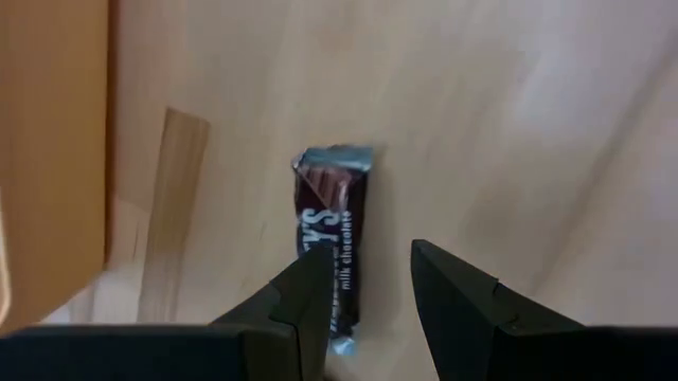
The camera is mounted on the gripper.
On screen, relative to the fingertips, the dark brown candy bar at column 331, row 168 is higher.
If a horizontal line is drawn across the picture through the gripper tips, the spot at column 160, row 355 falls below it.
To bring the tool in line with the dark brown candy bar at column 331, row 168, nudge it left.
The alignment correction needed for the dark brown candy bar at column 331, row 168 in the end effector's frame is 1.4cm to the left and 2.1cm up.
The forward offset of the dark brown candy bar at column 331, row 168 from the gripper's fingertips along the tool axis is 2.6cm.
